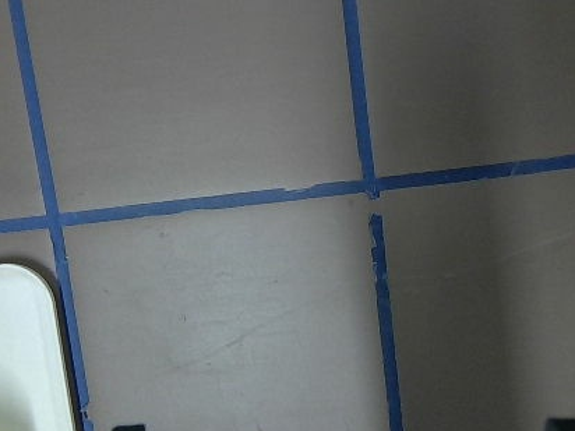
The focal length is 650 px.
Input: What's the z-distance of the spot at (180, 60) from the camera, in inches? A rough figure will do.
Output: roughly 18 in
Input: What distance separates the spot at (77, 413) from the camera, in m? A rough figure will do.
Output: roughly 0.52 m
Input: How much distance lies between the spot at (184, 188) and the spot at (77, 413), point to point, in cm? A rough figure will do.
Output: roughly 20 cm
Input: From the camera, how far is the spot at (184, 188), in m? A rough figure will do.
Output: roughly 0.48 m
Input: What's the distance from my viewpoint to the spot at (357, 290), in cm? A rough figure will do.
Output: roughly 49 cm
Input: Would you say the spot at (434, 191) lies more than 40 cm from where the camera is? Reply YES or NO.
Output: YES
